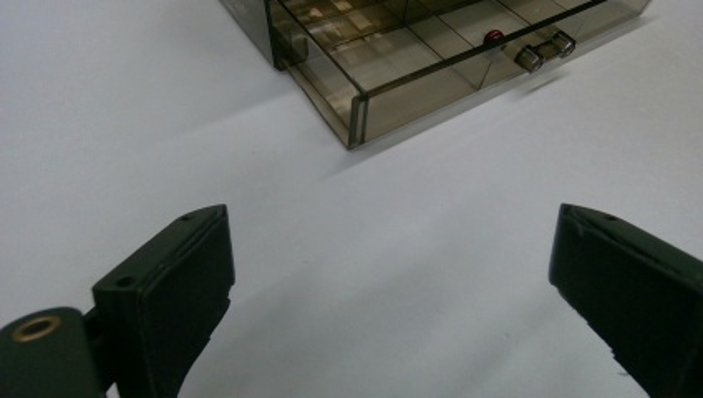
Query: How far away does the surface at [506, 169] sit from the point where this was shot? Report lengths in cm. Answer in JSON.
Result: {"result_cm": 15.9}
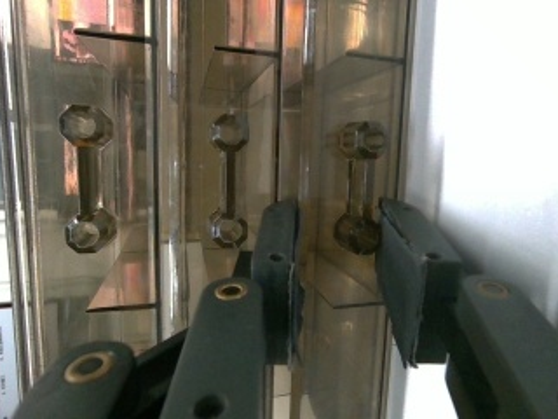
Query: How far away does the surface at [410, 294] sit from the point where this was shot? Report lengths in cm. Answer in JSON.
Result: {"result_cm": 7.2}
